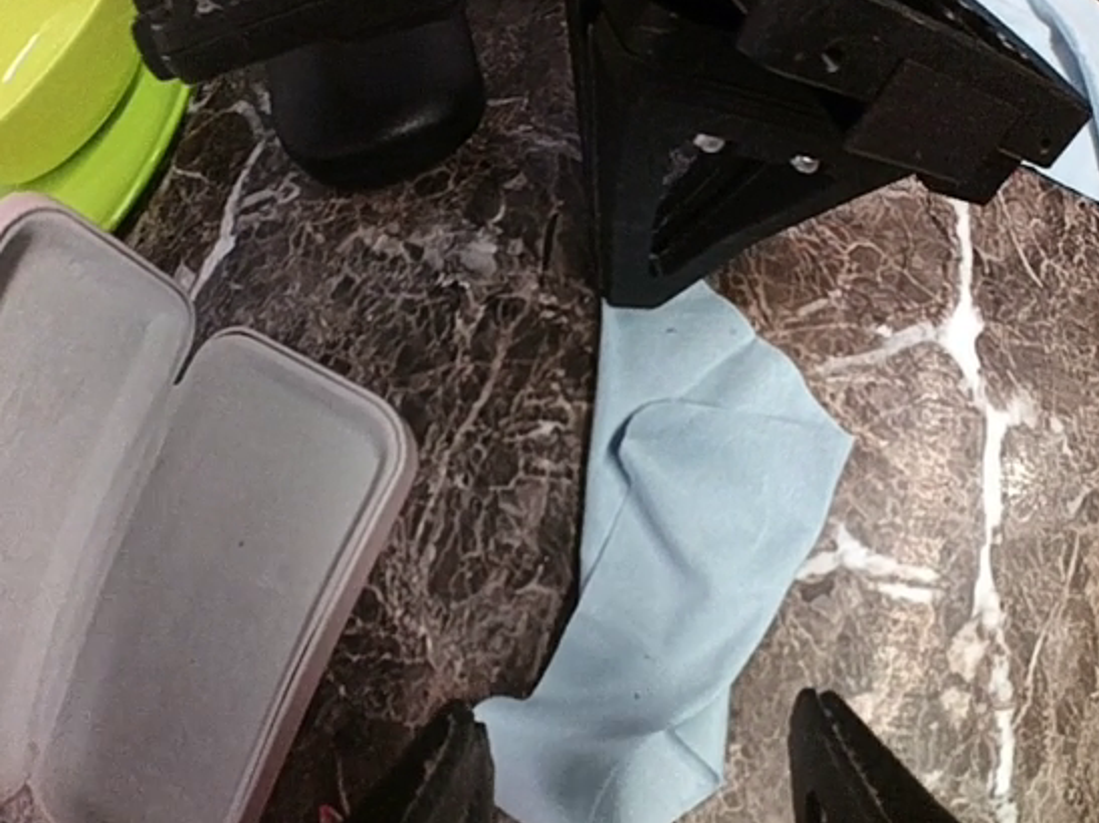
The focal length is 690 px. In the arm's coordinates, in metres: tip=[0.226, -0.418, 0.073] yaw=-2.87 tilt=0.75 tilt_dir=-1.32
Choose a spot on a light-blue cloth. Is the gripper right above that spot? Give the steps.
Light-blue cloth: at (716, 456)
Where the gripper would land: (636, 684)
Error right in the image ≈ 0.020 m
Error up in the image ≈ 0.052 m
Image right, in the arm's axes = (cos(yaw), sin(yaw)) = (cos(-2.87), sin(-2.87)) = (-0.963, -0.268)
Image up, in the arm's axes = (-sin(yaw), cos(yaw)) = (0.268, -0.963)
Move = error right × image right + error up × image up = 0.020 × (-0.963, -0.268) + 0.052 × (0.268, -0.963) = (-0.005, -0.055) m
Goal = tip + move = (0.226, -0.418) + (-0.005, -0.055) = (0.221, -0.473) m
Distance to move = √((-0.005)² + (-0.055)²) = 0.055 m
Lined up (within 0.02 m)? 0.055 ≥ 0.02, so no
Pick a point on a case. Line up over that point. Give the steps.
Case: at (197, 506)
Where the gripper would land: (636, 684)
Error right in the image ≈ -0.116 m
Error up in the image ≈ 0.038 m
Image right, in the arm's axes = (cos(yaw), sin(yaw)) = (cos(-2.87), sin(-2.87)) = (-0.963, -0.268)
Image up, in the arm's axes = (-sin(yaw), cos(yaw)) = (0.268, -0.963)
Move = error right × image right + error up × image up = -0.116 × (-0.963, -0.268) + 0.038 × (0.268, -0.963) = (0.122, -0.006) m
Goal = tip + move = (0.226, -0.418) + (0.122, -0.006) = (0.348, -0.424) m
Distance to move = √(0.122² + (-0.006)²) = 0.122 m
Lined up before the move (within 0.02 m)? 0.122 ≥ 0.02, so no
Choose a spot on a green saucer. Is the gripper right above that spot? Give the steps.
Green saucer: at (101, 181)
Where the gripper would land: (636, 684)
Error right in the image ≈ -0.184 m
Error up in the image ≈ 0.145 m
Image right, in the arm's axes = (cos(yaw), sin(yaw)) = (cos(-2.87), sin(-2.87)) = (-0.963, -0.268)
Image up, in the arm's axes = (-sin(yaw), cos(yaw)) = (0.268, -0.963)
Move = error right × image right + error up × image up = -0.184 × (-0.963, -0.268) + 0.145 × (0.268, -0.963) = (0.216, -0.090) m
Goal = tip + move = (0.226, -0.418) + (0.216, -0.090) = (0.442, -0.508) m
Distance to move = √(0.216² + (-0.090)²) = 0.234 m
Lined up (within 0.02 m)? 0.234 ≥ 0.02, so no
